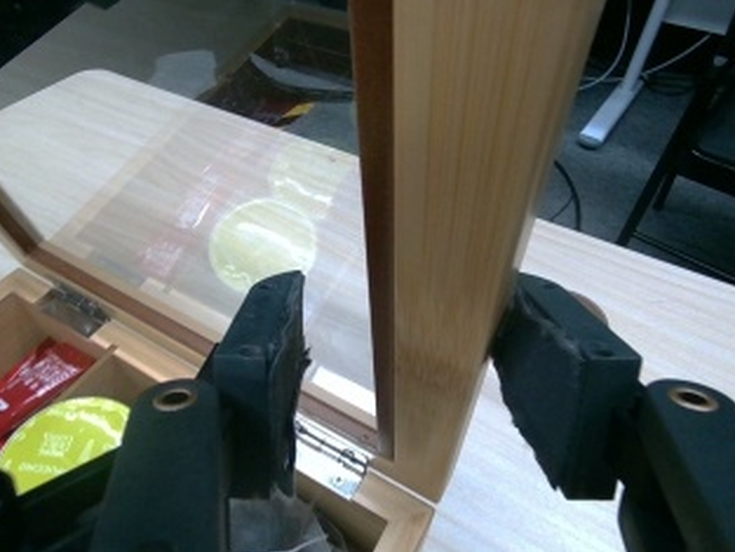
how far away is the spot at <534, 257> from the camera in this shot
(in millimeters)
364 millimeters
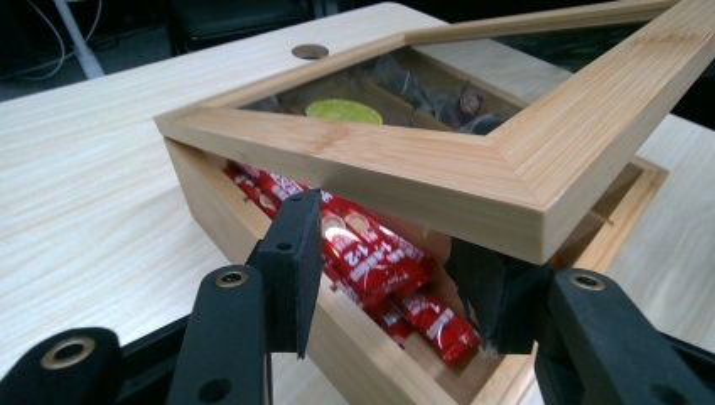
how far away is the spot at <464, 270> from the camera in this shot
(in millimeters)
90 millimeters
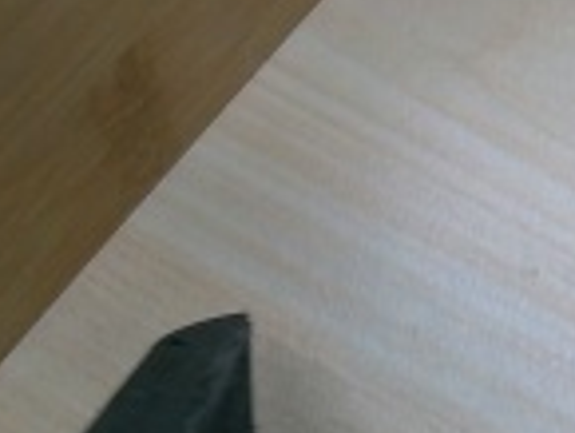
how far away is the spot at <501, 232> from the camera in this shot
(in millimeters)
121 millimeters
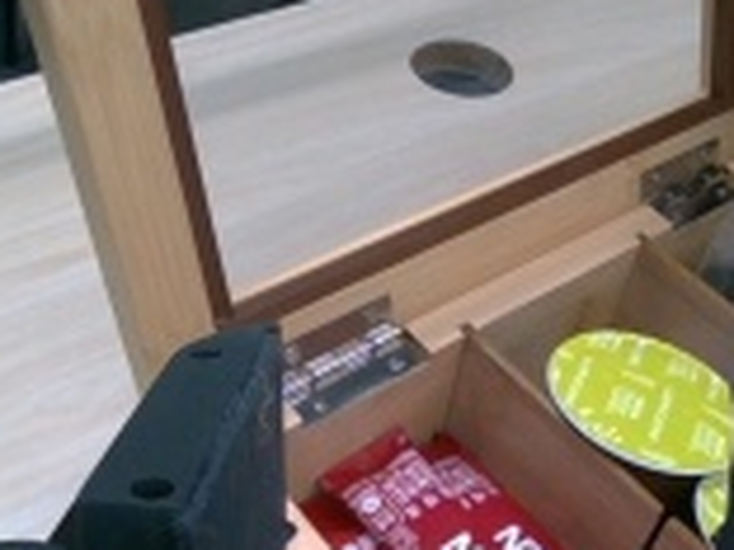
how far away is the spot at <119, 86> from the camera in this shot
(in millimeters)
203 millimeters
